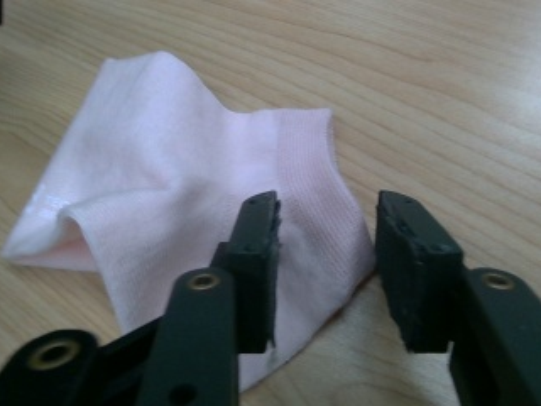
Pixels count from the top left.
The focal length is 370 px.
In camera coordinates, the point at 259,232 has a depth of 8cm.
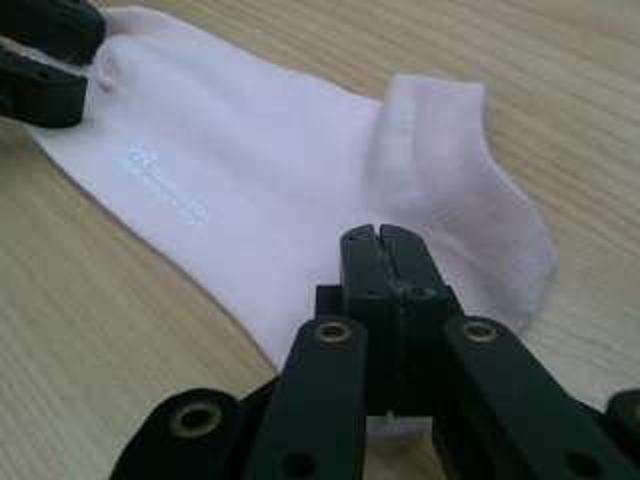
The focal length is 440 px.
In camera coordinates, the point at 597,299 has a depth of 10cm.
